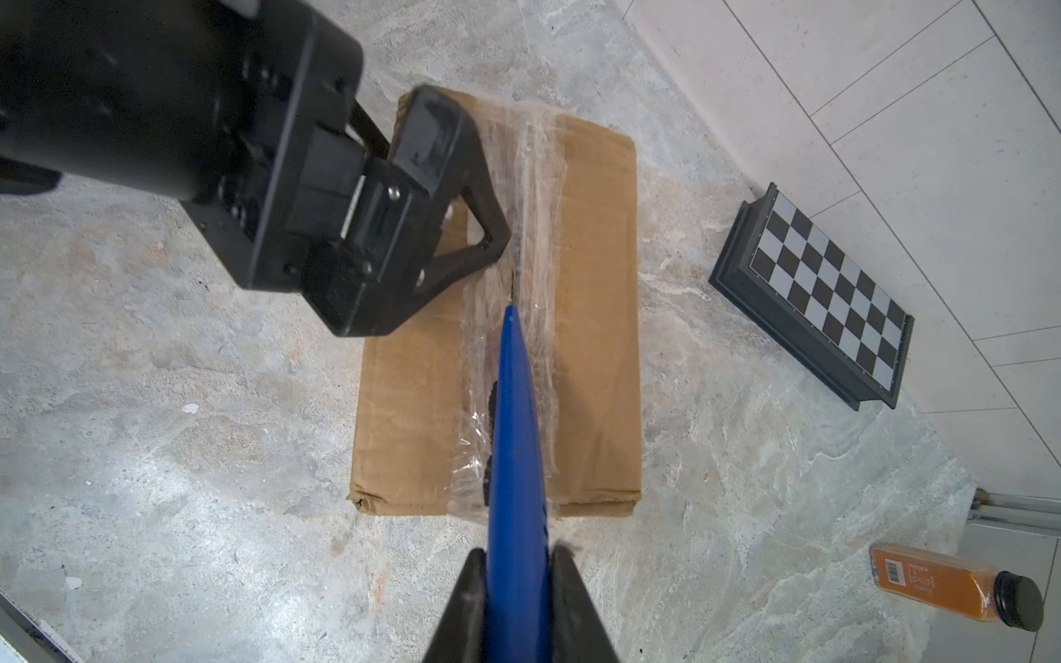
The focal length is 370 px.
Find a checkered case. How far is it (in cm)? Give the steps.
Location: (786, 274)
Edges: (782, 344), (857, 264)
Size in the image = sqrt((857 - 782)^2 + (344 - 264)^2) = 110 px
True size ≈ 13.2 cm
Distance from the camera = focal length * true size / size in the image = 370 * 13.2 / 110 = 44.4 cm
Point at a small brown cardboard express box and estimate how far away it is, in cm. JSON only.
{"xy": [421, 364], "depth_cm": 16.0}
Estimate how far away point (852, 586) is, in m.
0.41
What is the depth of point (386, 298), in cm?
11.1
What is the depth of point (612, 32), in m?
0.44
